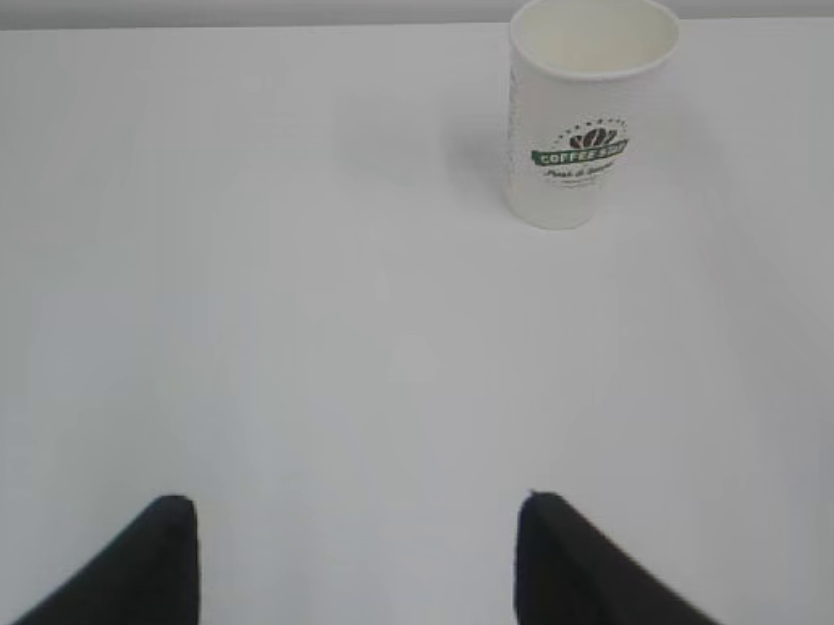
Depth aside, aligning with the cup at (590,105) needs a move of 0.124 m right and 0.043 m up.
Measured along the approach axis, the fingertips are short of the cup at (590,105) by 0.333 m.
